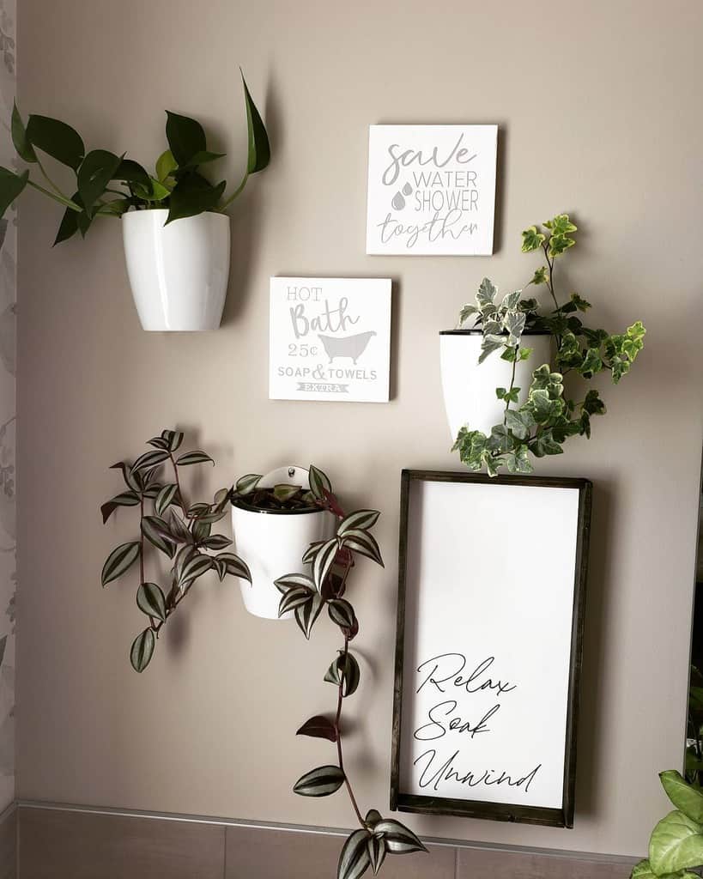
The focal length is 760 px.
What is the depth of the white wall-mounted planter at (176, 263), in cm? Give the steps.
Edges: (166, 210), (166, 332)
Physical span ~ 18.3 cm
Apparent span = 332 - 210 = 122 px
Distance from the camera = focal length * physical span / apparent span = 760 * 18.3 / 122 = 114.0 cm
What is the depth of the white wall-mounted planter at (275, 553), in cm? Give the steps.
Edges: (282, 467), (282, 619)
Physical span ~ 23.1 cm
Apparent span = 619 - 467 = 152 px
Distance from the camera = focal length * physical span / apparent span = 760 * 23.1 / 152 = 115.5 cm
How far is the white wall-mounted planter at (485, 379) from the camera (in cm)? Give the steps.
Edges: (439, 361), (550, 361)
Physical span ~ 15.6 cm
Apparent span = 550 - 439 = 111 px
Distance from the camera = focal length * physical span / apparent span = 760 * 15.6 / 111 = 106.8 cm
